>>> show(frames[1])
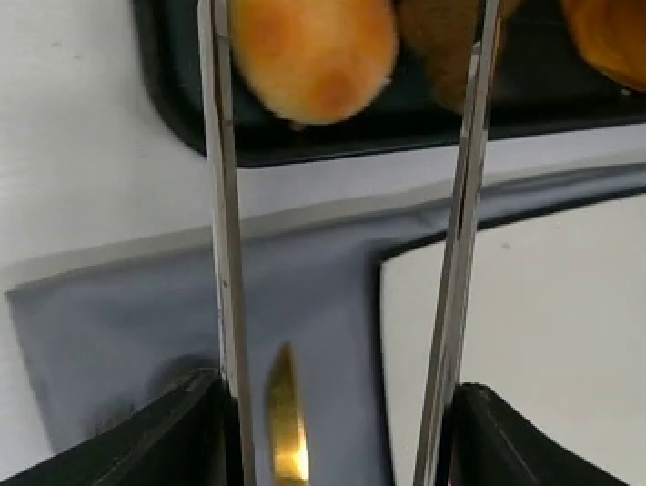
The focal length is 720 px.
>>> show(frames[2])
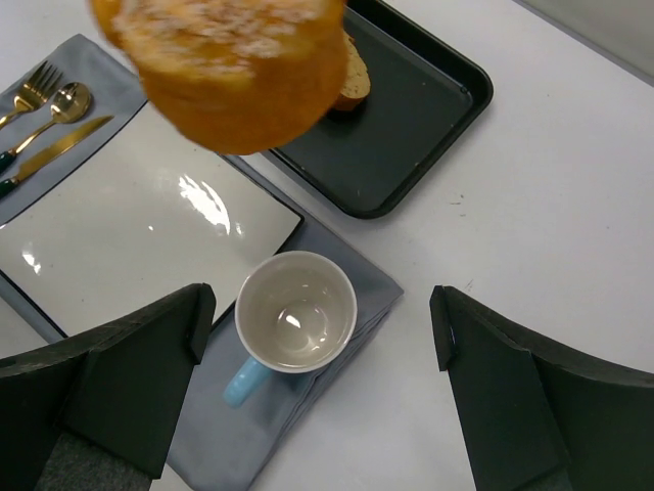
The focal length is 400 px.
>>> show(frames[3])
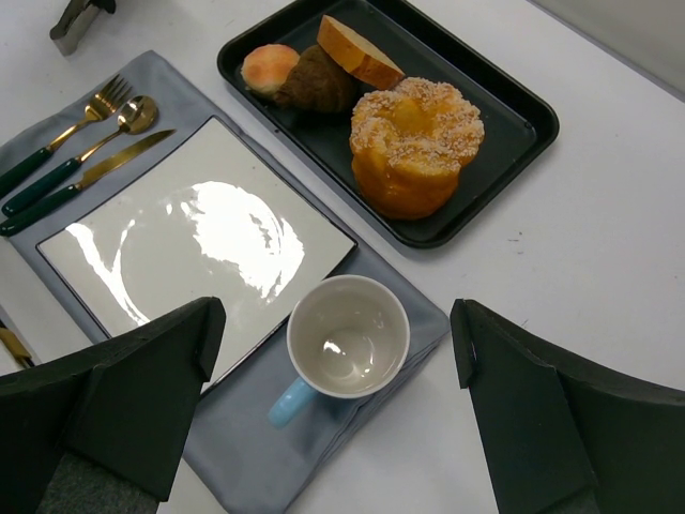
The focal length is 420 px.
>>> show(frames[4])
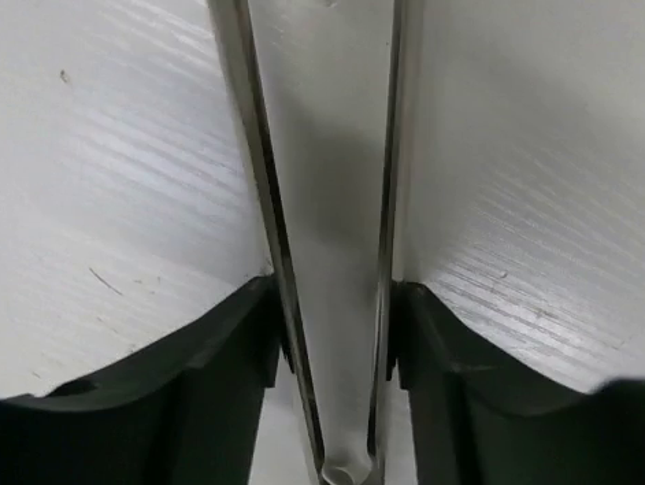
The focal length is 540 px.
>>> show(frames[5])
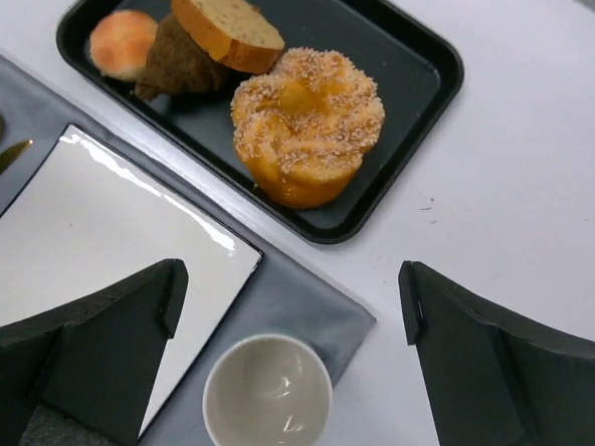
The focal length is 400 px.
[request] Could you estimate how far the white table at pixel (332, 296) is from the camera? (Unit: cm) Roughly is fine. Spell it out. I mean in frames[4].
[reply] Fifteen centimetres.
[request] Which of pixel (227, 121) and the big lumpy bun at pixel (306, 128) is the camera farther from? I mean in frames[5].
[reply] Pixel (227, 121).
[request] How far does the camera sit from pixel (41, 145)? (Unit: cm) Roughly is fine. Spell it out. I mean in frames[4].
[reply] Fourteen centimetres.
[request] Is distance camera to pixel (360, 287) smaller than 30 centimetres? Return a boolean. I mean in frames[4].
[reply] True
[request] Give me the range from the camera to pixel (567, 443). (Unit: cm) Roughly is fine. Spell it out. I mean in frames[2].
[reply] Six centimetres.
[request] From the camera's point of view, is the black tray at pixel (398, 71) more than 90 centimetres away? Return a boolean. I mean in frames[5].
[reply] False
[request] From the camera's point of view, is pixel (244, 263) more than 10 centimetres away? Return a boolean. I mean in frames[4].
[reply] True
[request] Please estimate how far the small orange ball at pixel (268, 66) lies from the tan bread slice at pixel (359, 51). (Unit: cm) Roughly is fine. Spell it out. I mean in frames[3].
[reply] Twelve centimetres.
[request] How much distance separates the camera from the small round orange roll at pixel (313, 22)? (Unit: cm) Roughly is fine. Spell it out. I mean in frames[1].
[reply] Twenty-six centimetres.
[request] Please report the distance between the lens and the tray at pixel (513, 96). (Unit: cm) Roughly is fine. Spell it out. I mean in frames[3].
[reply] Forty-eight centimetres.
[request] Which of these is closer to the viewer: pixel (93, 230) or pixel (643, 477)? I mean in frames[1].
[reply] Pixel (93, 230).
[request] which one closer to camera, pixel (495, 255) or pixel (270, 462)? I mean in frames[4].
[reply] Pixel (495, 255).
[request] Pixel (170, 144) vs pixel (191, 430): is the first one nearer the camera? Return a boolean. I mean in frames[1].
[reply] False
